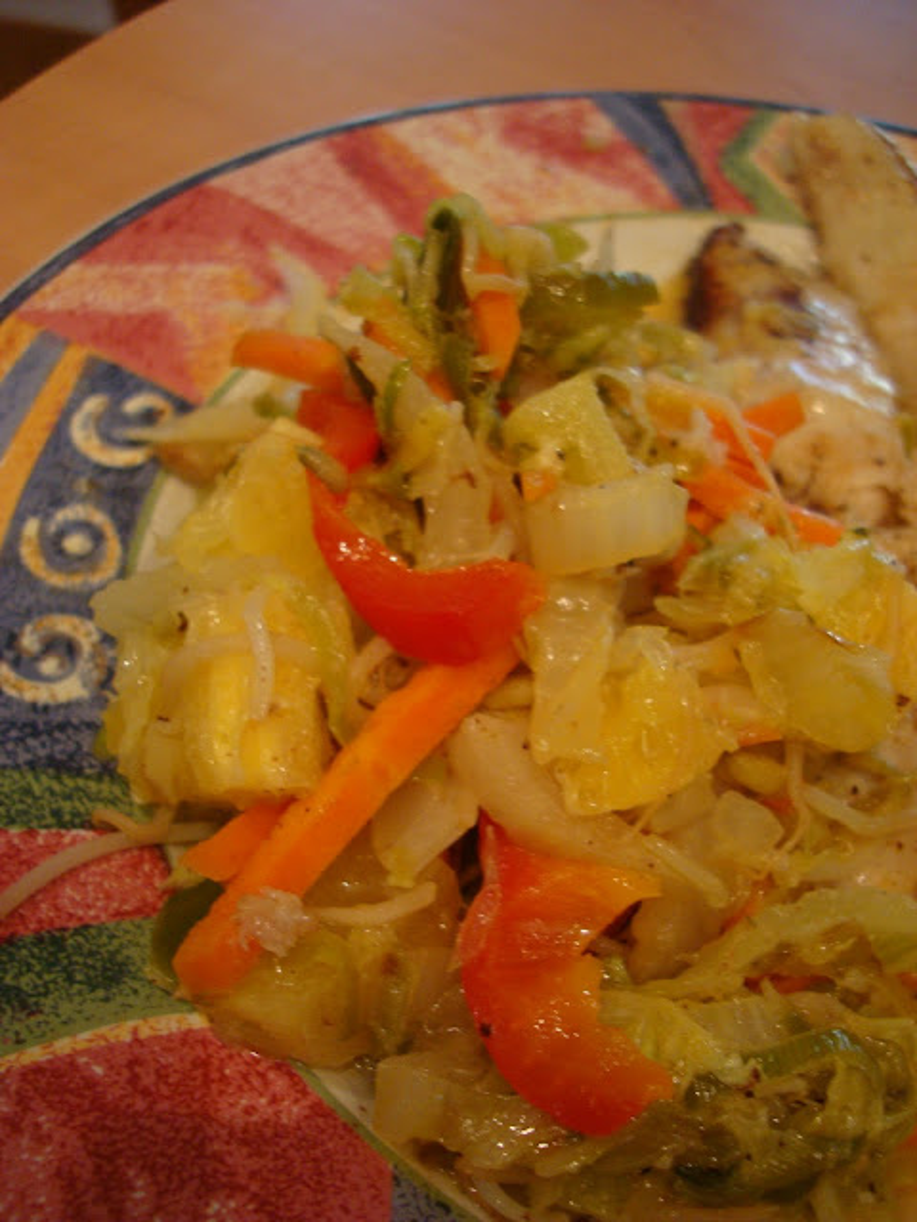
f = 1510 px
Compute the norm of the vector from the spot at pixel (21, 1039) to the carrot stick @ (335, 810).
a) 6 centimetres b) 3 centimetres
a
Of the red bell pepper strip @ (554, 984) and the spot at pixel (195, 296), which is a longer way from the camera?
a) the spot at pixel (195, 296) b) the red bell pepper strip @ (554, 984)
a
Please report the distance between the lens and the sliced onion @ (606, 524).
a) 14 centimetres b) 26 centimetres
b
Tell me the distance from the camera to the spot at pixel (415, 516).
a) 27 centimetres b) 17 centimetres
a
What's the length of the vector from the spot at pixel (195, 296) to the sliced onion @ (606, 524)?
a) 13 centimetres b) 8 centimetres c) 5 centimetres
a
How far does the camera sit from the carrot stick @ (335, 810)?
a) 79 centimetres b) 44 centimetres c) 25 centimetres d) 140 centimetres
c
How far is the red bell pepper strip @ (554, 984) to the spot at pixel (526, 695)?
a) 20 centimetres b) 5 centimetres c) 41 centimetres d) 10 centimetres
b
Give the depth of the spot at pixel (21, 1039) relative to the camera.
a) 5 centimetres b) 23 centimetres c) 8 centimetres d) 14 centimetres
b
